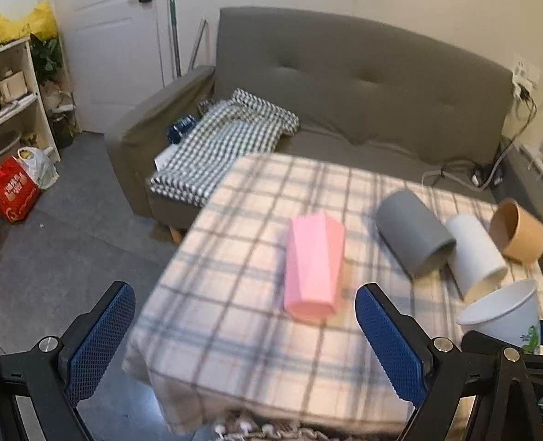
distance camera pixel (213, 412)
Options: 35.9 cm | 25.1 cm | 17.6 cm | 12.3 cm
25.1 cm
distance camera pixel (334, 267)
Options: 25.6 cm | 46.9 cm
25.6 cm
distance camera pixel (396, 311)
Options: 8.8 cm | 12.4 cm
8.8 cm
